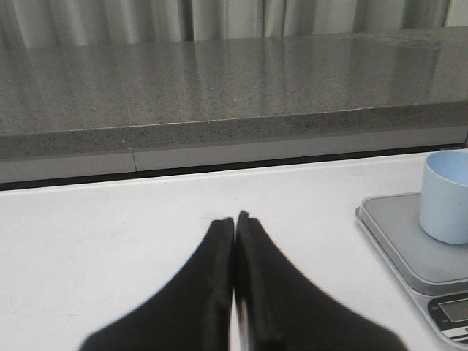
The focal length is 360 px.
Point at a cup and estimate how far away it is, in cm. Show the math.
Location: (444, 193)
Endpoints: (443, 151), (443, 241)
Size in the image = 241 - 151 = 90 px
Physical size ≈ 9.7 cm
Depth = focal length × physical size / size in the image = 360 × 9.7 / 90 = 38.8 cm
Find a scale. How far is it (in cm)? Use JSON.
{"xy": [429, 266], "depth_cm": 36.2}
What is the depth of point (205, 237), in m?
0.107
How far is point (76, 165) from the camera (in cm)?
58.2
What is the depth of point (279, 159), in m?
0.618
